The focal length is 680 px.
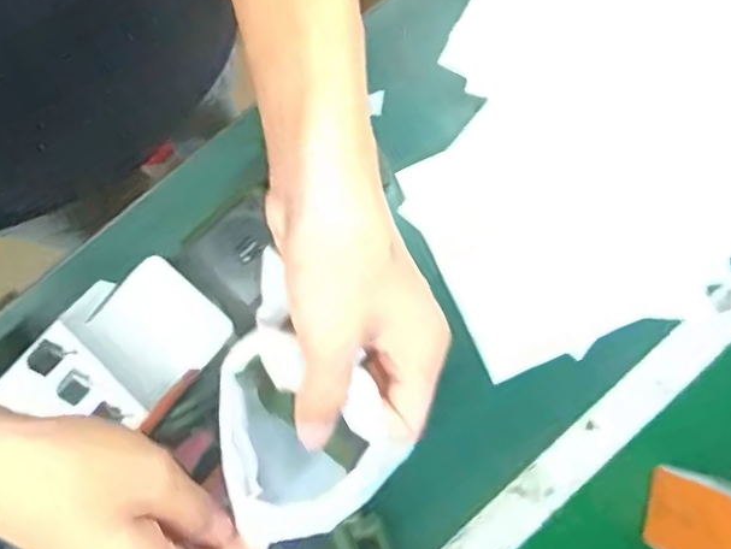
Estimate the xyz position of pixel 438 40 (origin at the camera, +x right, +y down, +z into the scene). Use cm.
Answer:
(7.0, -22.8, 63.8)

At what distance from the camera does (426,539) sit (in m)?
0.609

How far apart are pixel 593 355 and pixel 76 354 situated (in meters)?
0.440

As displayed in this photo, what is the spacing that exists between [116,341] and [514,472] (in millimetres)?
351

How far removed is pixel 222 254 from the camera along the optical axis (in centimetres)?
56.4

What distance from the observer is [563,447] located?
62.1 cm

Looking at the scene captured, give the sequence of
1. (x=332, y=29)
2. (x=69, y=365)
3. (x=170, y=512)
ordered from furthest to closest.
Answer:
(x=69, y=365) > (x=170, y=512) > (x=332, y=29)

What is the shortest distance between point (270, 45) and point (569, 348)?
0.434 metres

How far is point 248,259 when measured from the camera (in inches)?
22.17

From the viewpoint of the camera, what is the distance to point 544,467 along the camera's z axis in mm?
619

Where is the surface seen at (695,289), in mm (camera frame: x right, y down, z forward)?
(290, 7, 644)

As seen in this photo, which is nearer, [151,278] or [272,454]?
[272,454]

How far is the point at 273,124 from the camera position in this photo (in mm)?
318

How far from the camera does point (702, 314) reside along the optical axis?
63.8 cm

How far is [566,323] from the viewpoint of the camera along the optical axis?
25.96 inches

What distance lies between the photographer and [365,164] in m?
0.301

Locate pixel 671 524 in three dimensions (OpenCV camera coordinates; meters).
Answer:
(0.231, 0.185, 0.583)

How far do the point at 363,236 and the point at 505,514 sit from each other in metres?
0.400

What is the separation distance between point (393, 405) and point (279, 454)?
10.6cm

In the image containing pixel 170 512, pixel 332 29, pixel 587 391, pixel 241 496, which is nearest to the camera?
pixel 332 29

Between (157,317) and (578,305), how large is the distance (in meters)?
0.387

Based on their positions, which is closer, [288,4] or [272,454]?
[288,4]

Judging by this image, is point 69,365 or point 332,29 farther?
point 69,365
